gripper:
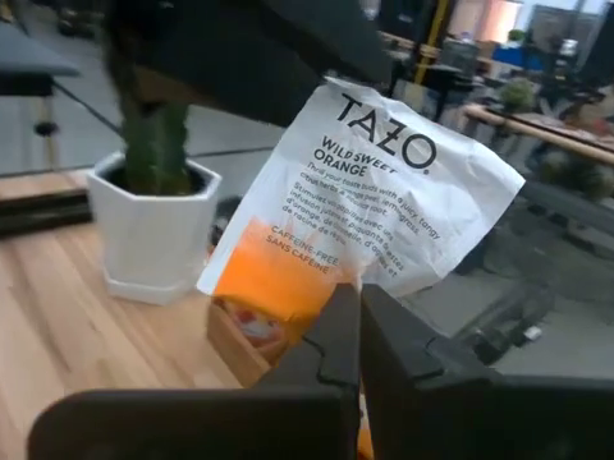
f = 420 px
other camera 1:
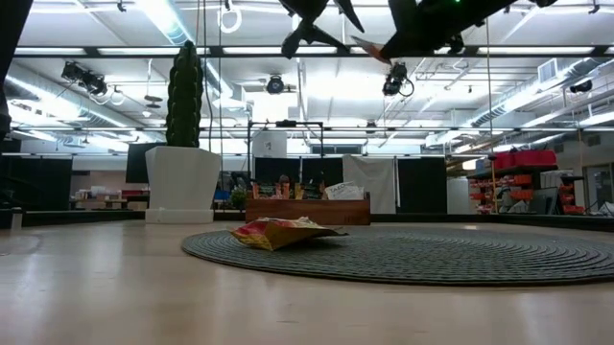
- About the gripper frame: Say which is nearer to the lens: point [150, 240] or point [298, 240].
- Point [298, 240].
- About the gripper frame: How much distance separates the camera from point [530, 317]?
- 120.5 centimeters.
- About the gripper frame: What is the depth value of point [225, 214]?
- 66.1 centimeters.
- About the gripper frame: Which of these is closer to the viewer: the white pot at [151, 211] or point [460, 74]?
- The white pot at [151, 211].
